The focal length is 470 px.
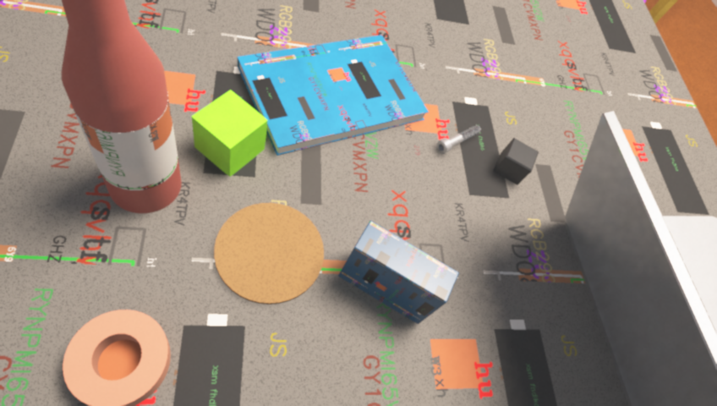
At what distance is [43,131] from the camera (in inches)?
16.62

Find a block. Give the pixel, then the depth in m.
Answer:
(229, 132), 0.413 m

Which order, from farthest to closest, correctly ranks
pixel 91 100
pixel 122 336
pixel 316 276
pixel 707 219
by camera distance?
pixel 707 219 > pixel 316 276 > pixel 122 336 > pixel 91 100

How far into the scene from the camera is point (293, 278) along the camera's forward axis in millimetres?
407

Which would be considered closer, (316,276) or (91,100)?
(91,100)

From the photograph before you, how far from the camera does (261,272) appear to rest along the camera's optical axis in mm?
403

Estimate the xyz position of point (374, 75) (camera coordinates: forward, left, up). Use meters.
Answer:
(0.532, -0.018, 0.143)

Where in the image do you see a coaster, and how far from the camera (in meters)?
(269,253), 0.413 meters

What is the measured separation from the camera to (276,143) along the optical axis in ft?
1.503

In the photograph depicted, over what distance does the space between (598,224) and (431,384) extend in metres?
0.197

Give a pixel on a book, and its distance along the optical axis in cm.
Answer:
(330, 92), 50.5 cm

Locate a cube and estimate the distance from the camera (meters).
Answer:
(516,161), 0.498 meters

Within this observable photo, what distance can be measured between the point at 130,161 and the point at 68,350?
0.450 feet

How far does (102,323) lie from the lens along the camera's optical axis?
342 millimetres

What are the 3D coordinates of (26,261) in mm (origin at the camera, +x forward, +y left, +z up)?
(367, 257, -45)

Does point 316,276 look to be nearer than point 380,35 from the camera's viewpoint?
Yes

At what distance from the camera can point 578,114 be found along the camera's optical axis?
0.605 meters

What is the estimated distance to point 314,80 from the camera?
50.7 cm

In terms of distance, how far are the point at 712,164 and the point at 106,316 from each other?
0.714m

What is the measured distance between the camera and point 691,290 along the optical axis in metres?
0.282

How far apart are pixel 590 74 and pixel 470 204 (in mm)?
311
